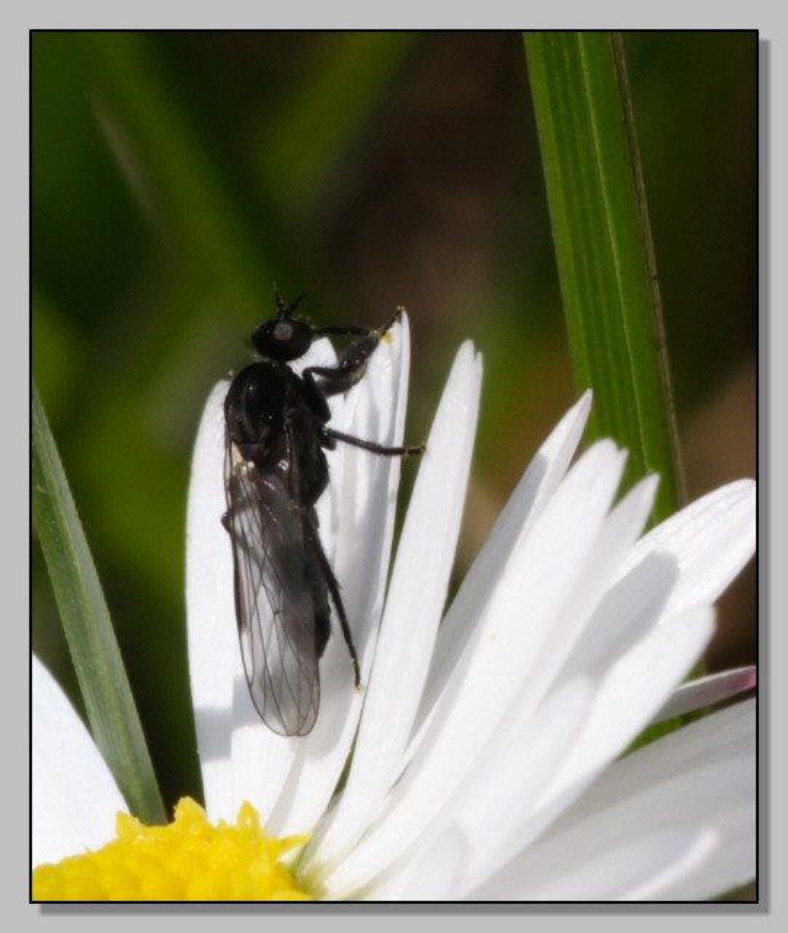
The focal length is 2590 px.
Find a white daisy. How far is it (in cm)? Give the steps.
Pixel: (482, 675)
Edge pixels: (34, 669), (750, 716)
Size in the image = sqrt((750 - 34)^2 + (716 - 669)^2) = 718 px
Real size ≈ 1.1 cm
Depth = focal length * real size / size in the image = 2590 * 1.1 / 718 = 4.0 cm
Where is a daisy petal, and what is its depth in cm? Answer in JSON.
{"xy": [411, 611], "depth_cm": 4.3}
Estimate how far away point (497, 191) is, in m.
0.05
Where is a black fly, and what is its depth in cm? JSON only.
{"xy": [287, 510], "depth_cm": 5.0}
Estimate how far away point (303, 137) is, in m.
0.06
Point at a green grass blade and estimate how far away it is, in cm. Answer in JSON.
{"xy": [603, 247], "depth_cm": 4.5}
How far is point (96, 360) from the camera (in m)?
0.06
